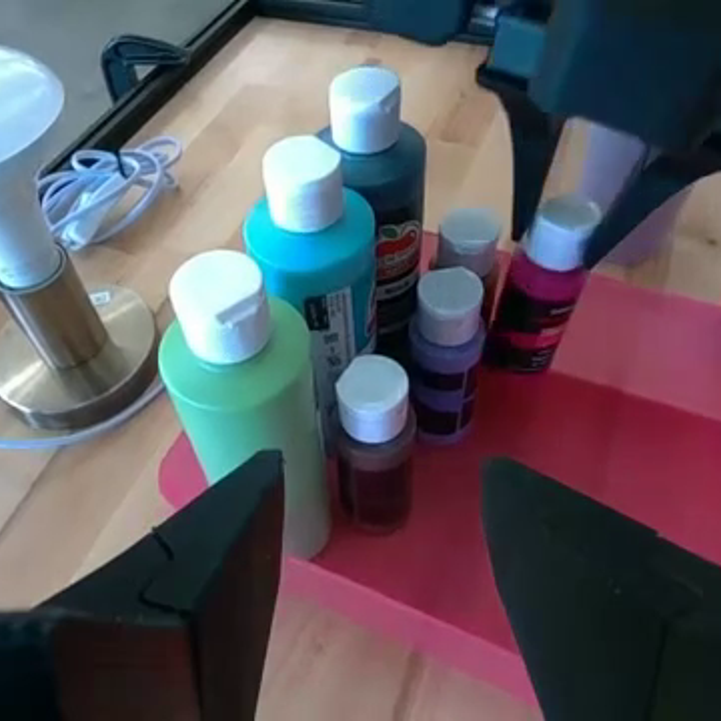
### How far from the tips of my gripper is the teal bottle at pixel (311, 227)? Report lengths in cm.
Around 13.4 centimeters.

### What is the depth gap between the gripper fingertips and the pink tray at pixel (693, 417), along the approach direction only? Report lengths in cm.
Around 20.7 centimeters.

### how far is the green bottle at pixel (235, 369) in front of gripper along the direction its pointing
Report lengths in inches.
Around 3.4 inches.

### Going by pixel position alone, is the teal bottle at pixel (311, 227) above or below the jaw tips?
Above.

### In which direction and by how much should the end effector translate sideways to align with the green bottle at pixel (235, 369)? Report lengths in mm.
37 millimeters left.

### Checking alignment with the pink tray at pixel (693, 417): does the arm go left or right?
Right.

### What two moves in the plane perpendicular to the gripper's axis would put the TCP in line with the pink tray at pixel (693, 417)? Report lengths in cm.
17.9 centimeters right; 8.3 centimeters down.

